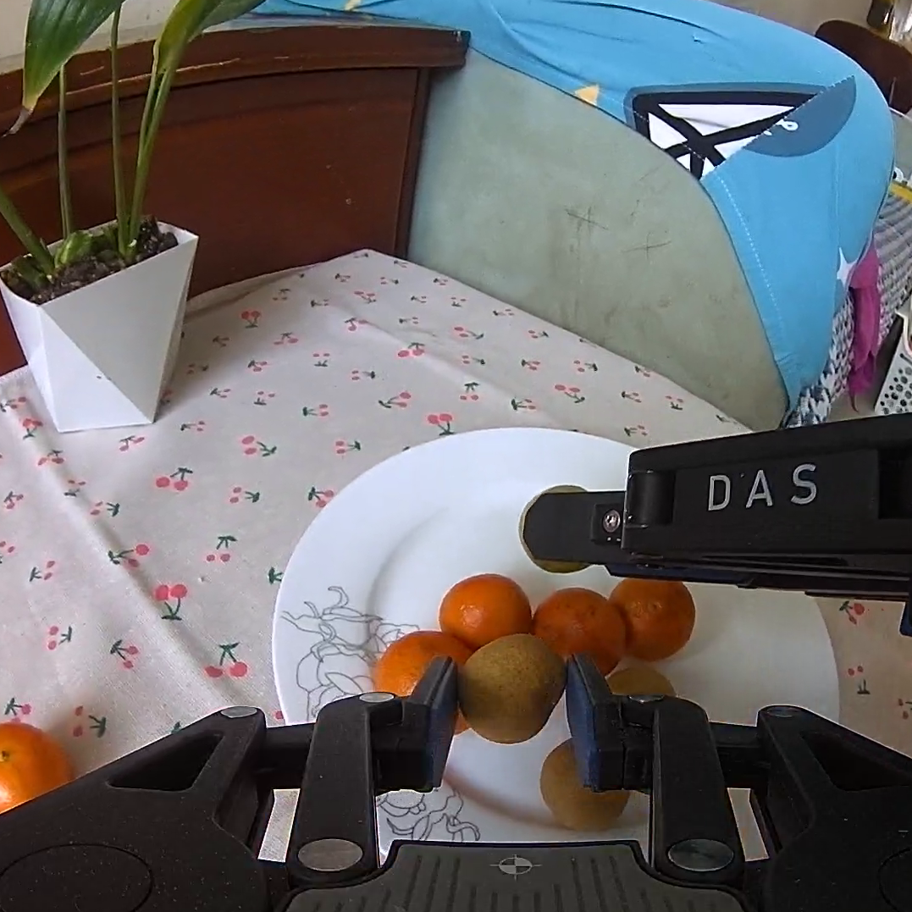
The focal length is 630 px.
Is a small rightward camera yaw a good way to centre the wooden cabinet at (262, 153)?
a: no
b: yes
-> a
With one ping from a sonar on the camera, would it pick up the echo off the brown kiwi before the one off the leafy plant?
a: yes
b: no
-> a
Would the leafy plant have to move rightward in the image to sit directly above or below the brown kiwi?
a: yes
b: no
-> a
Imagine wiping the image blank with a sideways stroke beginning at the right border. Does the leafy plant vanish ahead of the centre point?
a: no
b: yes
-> a
